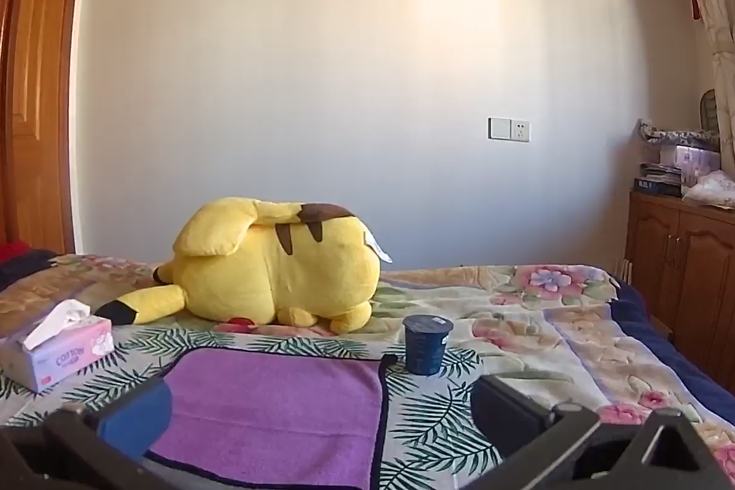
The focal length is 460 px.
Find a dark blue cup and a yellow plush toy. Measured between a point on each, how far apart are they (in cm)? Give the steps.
Dark blue cup: pixel (425, 332), depth ≈ 56.0 cm
Yellow plush toy: pixel (261, 263), depth ≈ 78.1 cm
Difference in the image plane ≈ 25.3 cm
Depth difference = 78.1 - 56.0 = 22.1 cm
Distance = √(difference in the image plane² + depth difference²) = √(25.3² + 22.1²) = 33.6 cm
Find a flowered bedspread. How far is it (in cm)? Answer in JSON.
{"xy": [541, 326], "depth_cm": 76.4}
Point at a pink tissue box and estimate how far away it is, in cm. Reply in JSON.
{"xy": [83, 343], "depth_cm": 54.4}
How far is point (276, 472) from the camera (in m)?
0.38
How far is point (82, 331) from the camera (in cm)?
54.7
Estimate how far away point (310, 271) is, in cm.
77.2
